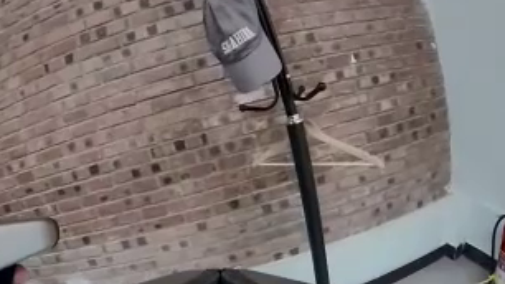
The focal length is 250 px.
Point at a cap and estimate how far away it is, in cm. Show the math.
Position in the image: (251, 63)
Edge pixels: (209, 45), (260, 24)
Span in pixels = √((260 - 209)² + (45 - 24)²) = 55 px
Physical span ≈ 12.6 cm
Depth = focal length · physical span / span in pixels = 250 · 12.6 / 55 = 57.3 cm
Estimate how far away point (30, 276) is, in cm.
101.9
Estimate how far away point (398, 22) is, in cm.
98.2
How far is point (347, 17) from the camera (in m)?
0.96
